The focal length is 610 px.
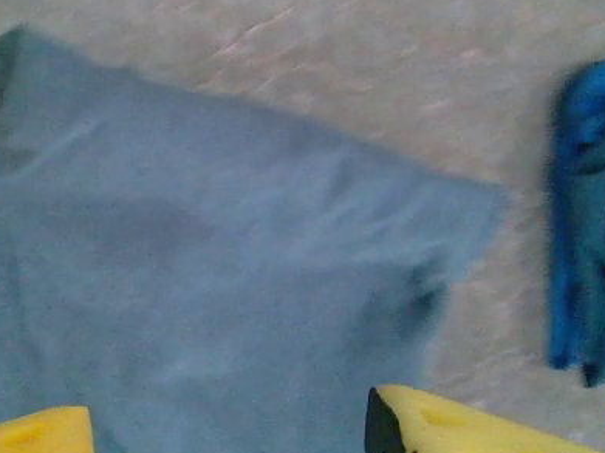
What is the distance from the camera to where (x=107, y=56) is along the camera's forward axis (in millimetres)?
226

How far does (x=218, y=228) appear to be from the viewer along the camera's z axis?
0.784ft

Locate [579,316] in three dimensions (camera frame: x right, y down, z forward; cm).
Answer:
(20.9, 6.8, 49.9)

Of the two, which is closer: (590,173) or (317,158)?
(317,158)

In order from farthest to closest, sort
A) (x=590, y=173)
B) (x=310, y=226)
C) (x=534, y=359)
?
(x=534, y=359)
(x=590, y=173)
(x=310, y=226)

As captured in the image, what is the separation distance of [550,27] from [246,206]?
0.978 ft

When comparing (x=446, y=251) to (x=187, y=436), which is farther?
(x=446, y=251)

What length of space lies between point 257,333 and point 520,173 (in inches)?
9.99

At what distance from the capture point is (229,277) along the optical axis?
0.251m

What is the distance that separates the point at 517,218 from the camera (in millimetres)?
449

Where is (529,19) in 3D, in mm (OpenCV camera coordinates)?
(148, -137, 415)

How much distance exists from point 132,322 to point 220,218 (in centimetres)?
5.2

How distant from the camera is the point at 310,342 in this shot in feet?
0.962

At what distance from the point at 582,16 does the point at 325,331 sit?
32.0 centimetres

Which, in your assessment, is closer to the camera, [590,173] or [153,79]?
[153,79]

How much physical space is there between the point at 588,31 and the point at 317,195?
319 millimetres

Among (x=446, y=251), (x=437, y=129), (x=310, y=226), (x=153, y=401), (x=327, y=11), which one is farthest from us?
(x=437, y=129)

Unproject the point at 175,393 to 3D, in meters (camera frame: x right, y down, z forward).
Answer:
(-0.051, 0.067, 0.245)

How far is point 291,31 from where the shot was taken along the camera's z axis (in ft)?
0.933

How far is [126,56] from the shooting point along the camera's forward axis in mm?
232

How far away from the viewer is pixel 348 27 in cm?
30.8

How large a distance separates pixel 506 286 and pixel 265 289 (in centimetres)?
24.7

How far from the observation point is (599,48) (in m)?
0.483
